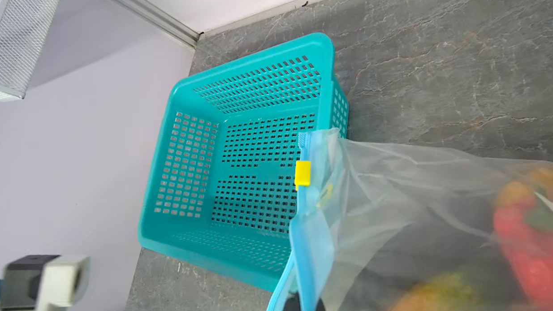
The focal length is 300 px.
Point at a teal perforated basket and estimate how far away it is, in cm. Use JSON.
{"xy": [221, 198], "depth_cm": 54.0}
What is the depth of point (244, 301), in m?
0.446
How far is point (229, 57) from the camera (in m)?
0.649
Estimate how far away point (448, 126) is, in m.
0.331
